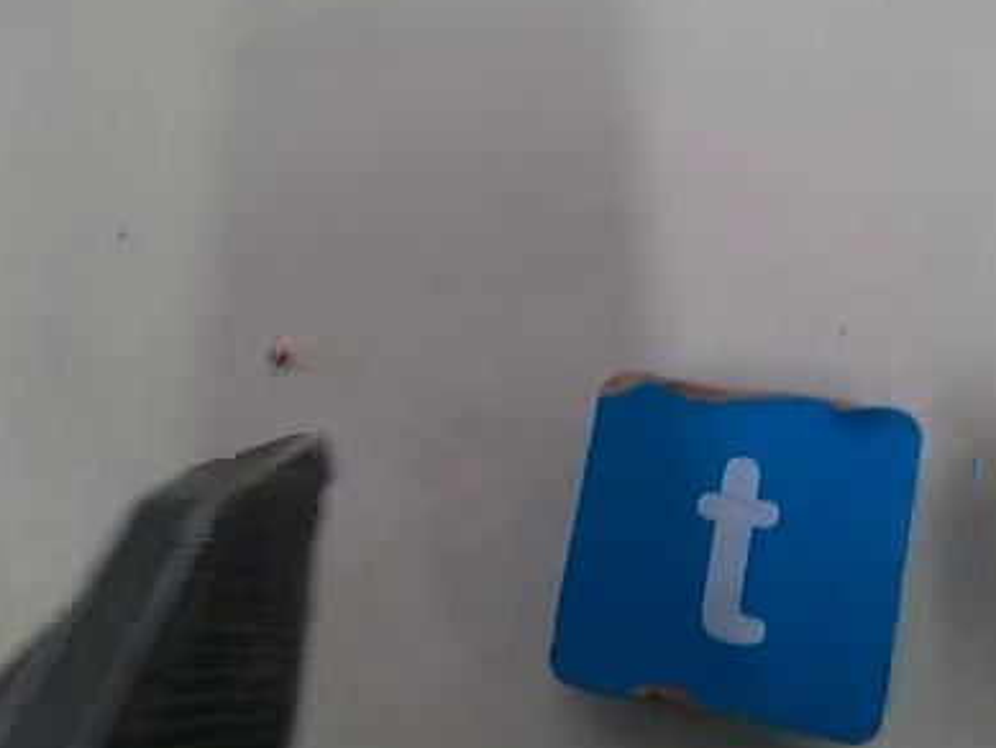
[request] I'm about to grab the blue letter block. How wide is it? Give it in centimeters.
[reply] Roughly 3.0 cm.
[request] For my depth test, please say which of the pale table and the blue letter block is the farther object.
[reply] The pale table.
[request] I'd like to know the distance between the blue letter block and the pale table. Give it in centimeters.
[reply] Roughly 6.9 cm.
